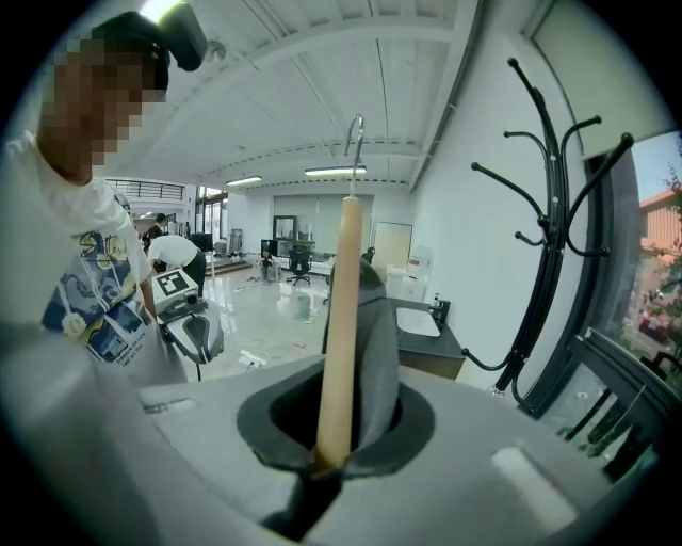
[request] Depth of pixel column 301, row 298 from the viewer, in metres?
[reply] 2.46 m
[request] Nearer to camera: pixel column 325, row 227, or pixel column 311, row 153?
[reply] pixel column 311, row 153
[request] Depth to pixel column 217, row 221, please. (in metres)
[reply] 4.69 m
[request] What's the z-distance of pixel column 325, row 160 from the camera, in metres?
[reply] 2.82 m
